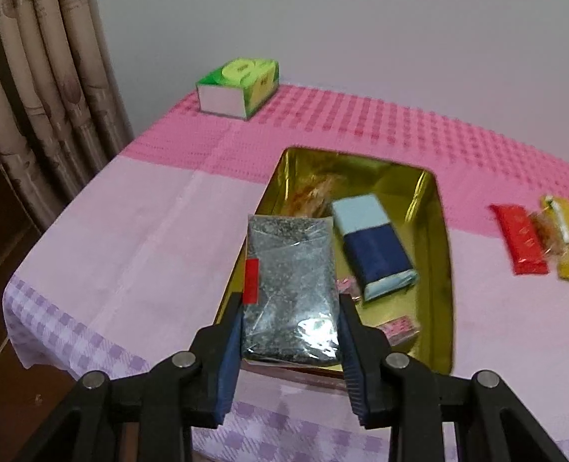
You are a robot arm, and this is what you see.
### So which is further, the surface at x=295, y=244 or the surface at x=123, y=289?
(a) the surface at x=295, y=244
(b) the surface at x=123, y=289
b

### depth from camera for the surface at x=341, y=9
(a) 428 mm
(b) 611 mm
a

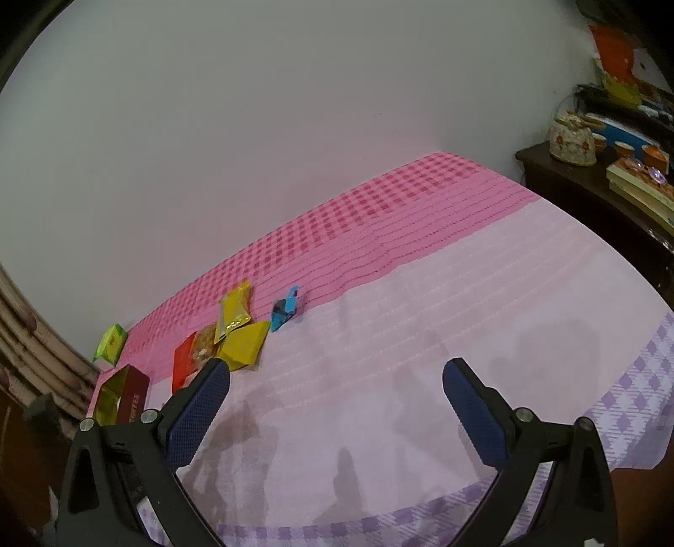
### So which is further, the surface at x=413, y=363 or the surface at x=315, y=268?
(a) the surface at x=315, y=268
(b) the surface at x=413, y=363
a

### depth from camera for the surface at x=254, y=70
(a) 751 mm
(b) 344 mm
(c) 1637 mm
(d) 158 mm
b

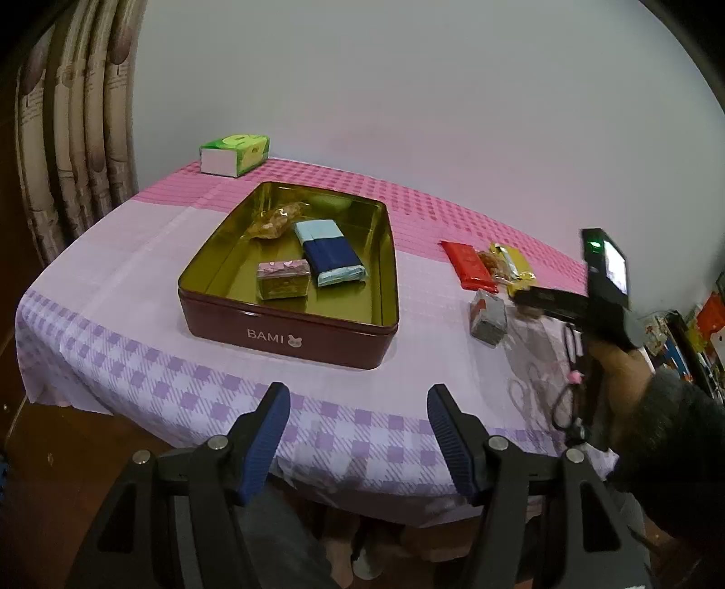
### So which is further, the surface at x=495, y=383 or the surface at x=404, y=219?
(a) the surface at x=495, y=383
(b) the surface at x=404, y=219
b

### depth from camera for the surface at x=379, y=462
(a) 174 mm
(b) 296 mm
a

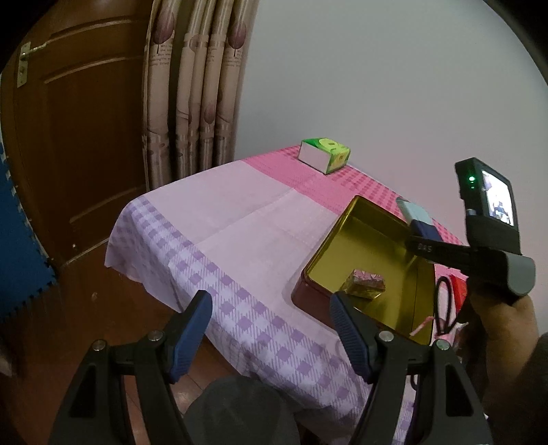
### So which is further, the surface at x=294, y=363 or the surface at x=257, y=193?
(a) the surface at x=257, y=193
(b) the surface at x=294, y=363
a

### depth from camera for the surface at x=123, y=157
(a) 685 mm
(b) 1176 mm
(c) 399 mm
a

